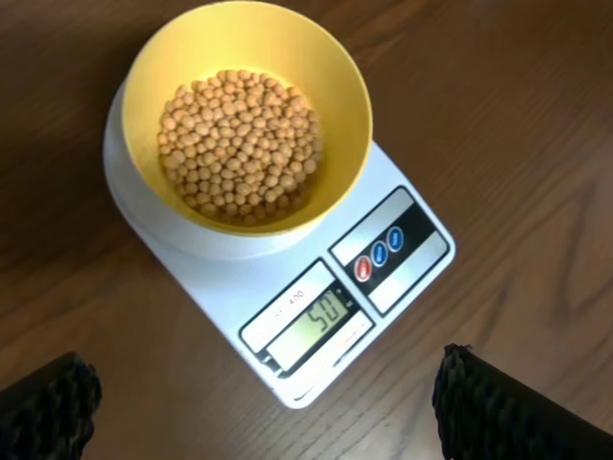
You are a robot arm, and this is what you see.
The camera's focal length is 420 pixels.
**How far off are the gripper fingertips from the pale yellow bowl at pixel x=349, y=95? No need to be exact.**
165 millimeters

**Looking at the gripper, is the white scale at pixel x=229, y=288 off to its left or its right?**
left

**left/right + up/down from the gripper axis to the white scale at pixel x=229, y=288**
left by 22 millimeters, down by 64 millimeters

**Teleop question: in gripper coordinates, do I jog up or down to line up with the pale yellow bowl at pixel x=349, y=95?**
up

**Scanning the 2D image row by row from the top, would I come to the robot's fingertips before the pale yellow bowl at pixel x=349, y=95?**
no

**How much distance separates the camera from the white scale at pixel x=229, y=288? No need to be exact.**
241 millimeters

